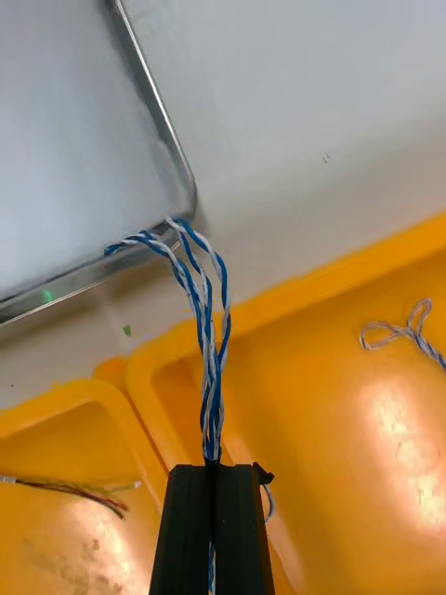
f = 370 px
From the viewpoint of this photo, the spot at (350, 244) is two hundred sixty millimetres away.
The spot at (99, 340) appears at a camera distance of two hundred eighty-seven millimetres.
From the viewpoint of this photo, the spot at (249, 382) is two hundred seventy-eight millimetres away.
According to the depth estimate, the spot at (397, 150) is two hundred forty-seven millimetres from the camera.
